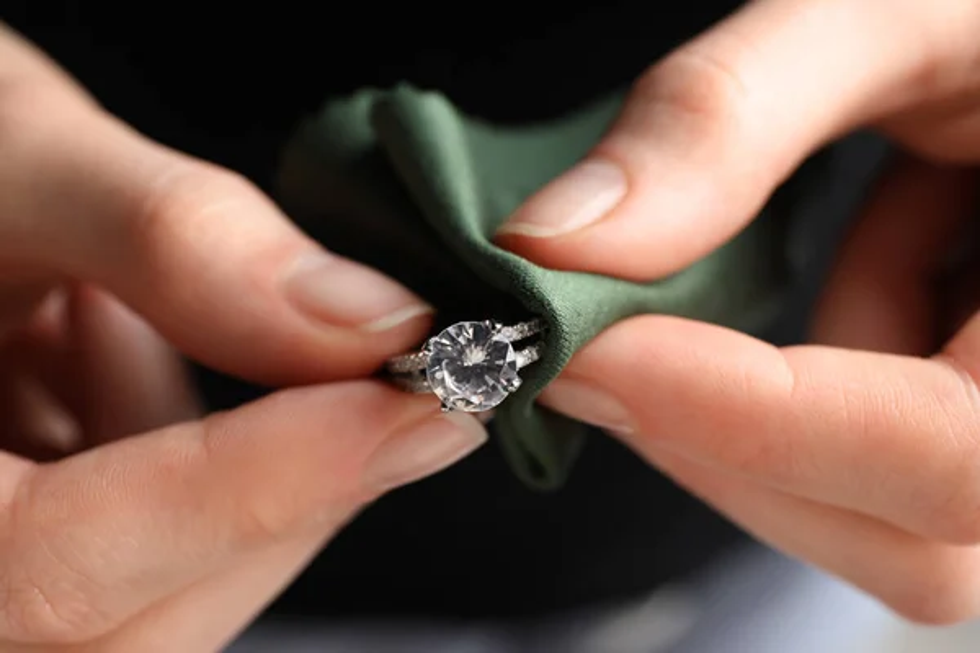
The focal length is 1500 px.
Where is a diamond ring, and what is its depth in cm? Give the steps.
Location: (469, 363)
Endpoints: (396, 382), (543, 345)
Apparent size = √((543 − 396)² + (382 − 345)²) = 152 px
Actual size ≈ 1.8 cm
Depth = focal length × actual size / apparent size = 1500 × 1.8 / 152 = 17.8 cm
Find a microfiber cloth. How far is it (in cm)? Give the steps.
Location: (449, 252)
Endpoints: (293, 139), (753, 330)
Apparent size = √((753 − 293)² + (330 − 139)²) = 498 px
Actual size ≈ 7.1 cm
Depth = focal length × actual size / apparent size = 1500 × 7.1 / 498 = 21.4 cm
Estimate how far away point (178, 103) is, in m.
0.270
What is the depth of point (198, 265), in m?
0.200
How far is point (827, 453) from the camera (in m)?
0.199
